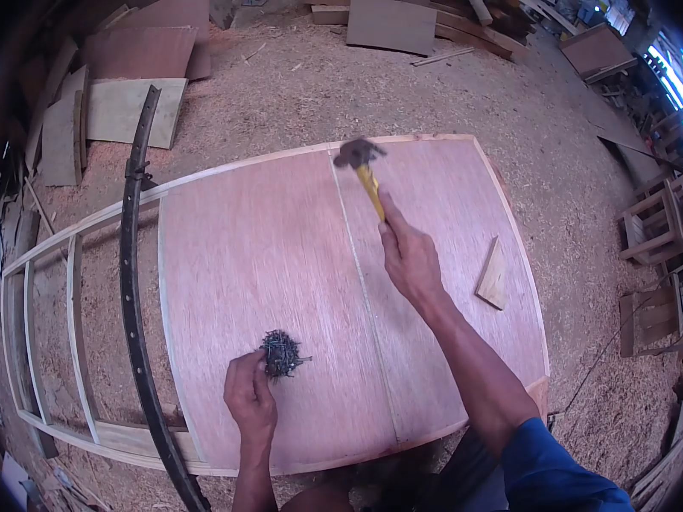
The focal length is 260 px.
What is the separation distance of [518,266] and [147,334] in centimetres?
102.6

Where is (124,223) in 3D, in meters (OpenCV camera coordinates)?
(-0.474, -0.074, 0.423)

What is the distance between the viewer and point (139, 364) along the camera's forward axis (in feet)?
1.25

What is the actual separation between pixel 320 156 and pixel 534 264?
2.569 ft

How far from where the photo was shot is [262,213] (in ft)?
1.73

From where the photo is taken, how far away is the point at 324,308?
485mm

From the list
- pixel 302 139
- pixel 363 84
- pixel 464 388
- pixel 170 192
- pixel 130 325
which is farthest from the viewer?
pixel 363 84

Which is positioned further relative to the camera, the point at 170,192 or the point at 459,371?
the point at 170,192

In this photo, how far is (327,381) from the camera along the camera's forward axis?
449 millimetres

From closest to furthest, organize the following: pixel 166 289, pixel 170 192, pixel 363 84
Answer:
pixel 166 289, pixel 170 192, pixel 363 84

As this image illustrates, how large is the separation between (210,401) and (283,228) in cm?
38.5

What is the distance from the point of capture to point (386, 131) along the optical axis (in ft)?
2.56

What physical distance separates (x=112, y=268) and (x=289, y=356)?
71.9cm

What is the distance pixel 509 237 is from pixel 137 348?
0.88 metres

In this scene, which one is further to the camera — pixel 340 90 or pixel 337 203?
pixel 340 90

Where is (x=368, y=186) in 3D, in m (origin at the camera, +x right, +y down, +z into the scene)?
(0.043, -0.109, 0.398)

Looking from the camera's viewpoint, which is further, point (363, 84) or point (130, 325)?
point (363, 84)

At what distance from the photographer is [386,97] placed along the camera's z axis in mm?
826

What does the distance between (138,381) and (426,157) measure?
82.9 centimetres

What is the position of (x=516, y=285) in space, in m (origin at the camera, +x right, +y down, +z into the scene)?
(0.419, 0.068, 0.522)

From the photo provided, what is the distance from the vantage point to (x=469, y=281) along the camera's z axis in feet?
1.70

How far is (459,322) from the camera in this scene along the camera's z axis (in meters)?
0.33

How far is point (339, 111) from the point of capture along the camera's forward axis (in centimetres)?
79.2
